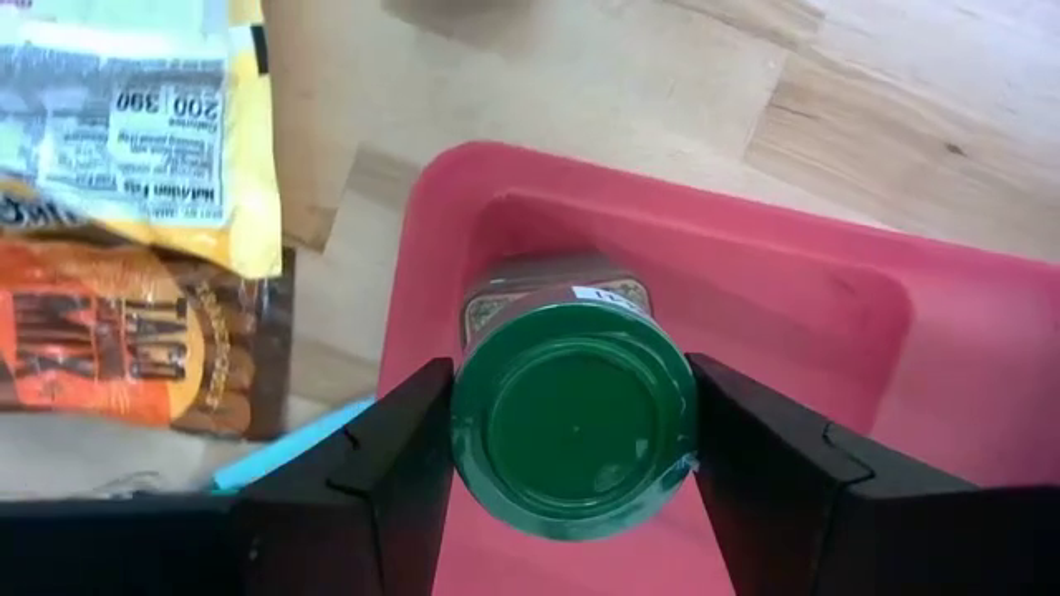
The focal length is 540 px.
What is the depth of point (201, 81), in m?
0.16
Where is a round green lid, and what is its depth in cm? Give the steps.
Pixel: (573, 413)
Edges: (573, 285), (573, 540)
Span in the image = 540 - 285 = 255 px
Real span ≈ 4.6 cm
Distance = focal length × real span / span in the image = 540 × 4.6 / 255 = 9.7 cm
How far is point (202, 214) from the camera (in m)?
0.17
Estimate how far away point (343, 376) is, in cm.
20.7
